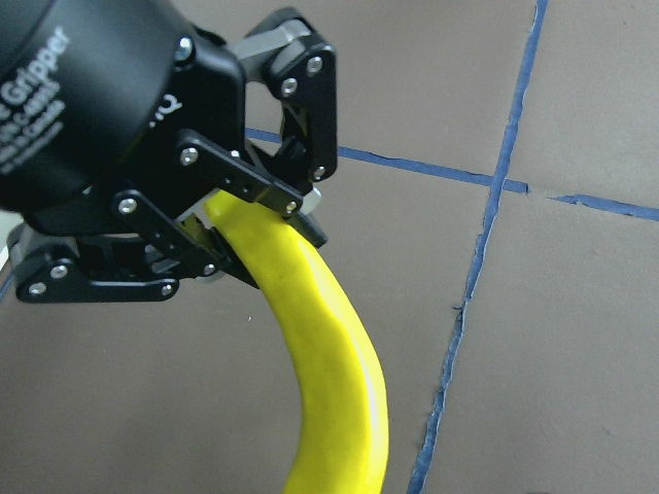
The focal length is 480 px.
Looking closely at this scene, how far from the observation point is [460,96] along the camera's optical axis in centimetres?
42.7

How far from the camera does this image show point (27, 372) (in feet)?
1.345

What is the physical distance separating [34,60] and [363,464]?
0.437 feet

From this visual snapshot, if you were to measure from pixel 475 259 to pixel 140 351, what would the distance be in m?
0.283

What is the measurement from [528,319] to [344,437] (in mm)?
241

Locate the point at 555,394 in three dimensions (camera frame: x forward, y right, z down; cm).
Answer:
(32.5, 15.4, 10.2)

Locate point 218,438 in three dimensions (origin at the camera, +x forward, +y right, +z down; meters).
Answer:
(0.358, -0.084, 0.146)

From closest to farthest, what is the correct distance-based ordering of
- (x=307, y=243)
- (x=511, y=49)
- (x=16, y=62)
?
(x=16, y=62)
(x=307, y=243)
(x=511, y=49)

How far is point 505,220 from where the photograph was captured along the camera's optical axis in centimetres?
37.7

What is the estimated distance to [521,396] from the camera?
32.9 centimetres

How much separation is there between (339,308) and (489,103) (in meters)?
0.323

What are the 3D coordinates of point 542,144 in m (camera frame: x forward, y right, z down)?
(0.395, 0.175, -0.084)

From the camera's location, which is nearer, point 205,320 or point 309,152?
point 309,152

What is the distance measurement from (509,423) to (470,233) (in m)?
0.143

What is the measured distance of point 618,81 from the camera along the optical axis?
0.402 m

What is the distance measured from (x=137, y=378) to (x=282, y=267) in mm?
278

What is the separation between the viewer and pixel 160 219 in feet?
0.469

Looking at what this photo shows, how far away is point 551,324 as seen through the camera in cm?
34.2

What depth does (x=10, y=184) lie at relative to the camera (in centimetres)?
10.6

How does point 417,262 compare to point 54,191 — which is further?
point 417,262

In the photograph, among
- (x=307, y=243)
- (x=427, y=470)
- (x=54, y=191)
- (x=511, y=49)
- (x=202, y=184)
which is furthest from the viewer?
(x=511, y=49)

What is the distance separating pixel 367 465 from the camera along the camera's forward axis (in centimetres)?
14.4
